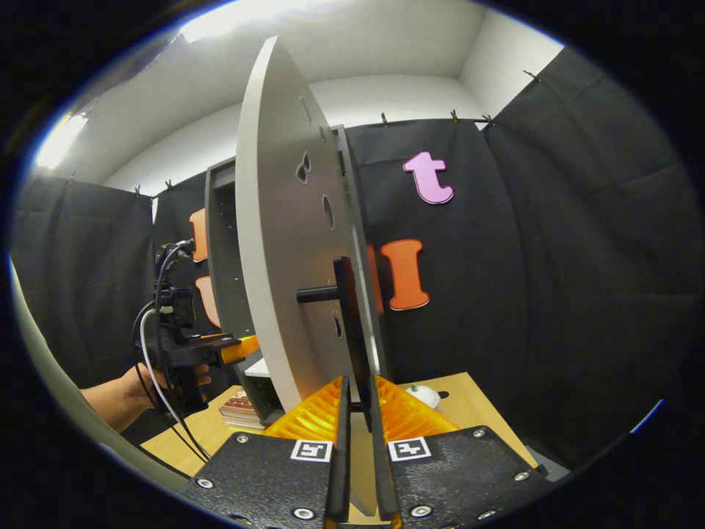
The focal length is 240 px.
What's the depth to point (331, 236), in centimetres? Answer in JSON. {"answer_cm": 30.4}
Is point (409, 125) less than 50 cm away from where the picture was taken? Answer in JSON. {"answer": false}
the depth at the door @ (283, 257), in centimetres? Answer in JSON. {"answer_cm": 15.0}
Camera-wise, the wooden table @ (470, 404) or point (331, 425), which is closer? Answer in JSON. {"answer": "point (331, 425)"}
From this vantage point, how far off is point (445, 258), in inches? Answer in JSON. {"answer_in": 38.4}
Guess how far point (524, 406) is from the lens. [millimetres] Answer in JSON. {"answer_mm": 794}
